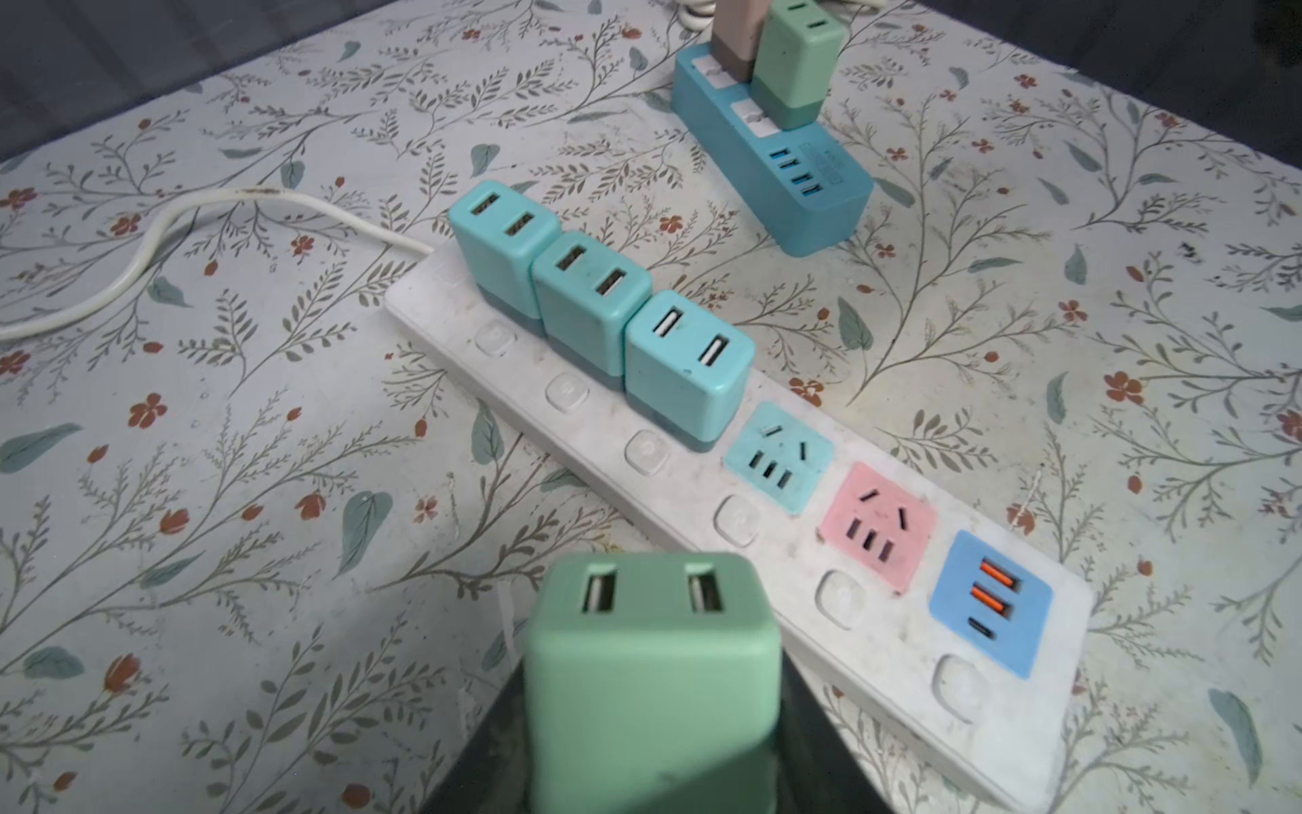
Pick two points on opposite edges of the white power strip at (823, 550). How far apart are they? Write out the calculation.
Actual size ≈ 29.7 cm
Opposite edges: (407, 273), (1065, 711)
Apparent size = √((1065 - 407)² + (711 - 273)²) = 790 px
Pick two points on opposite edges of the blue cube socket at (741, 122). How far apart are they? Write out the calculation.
Actual size ≈ 16.0 cm
Opposite edges: (678, 55), (849, 237)
Apparent size = √((849 - 678)² + (237 - 55)²) = 250 px
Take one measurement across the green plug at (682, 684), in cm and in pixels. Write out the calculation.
Actual size ≈ 3.9 cm
Opposite edges: (525, 684), (780, 684)
Apparent size = 780 - 525 = 255 px
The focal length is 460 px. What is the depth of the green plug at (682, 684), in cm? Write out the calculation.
Depth = focal length · actual size / apparent size = 460 · 3.9 / 255 = 7.0 cm
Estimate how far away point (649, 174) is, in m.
0.296
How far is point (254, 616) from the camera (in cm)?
17.9
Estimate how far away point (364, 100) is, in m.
0.324
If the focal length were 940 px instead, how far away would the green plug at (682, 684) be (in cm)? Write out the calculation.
Depth = focal length · actual size / apparent size = 940 · 3.9 / 255 = 14.4 cm
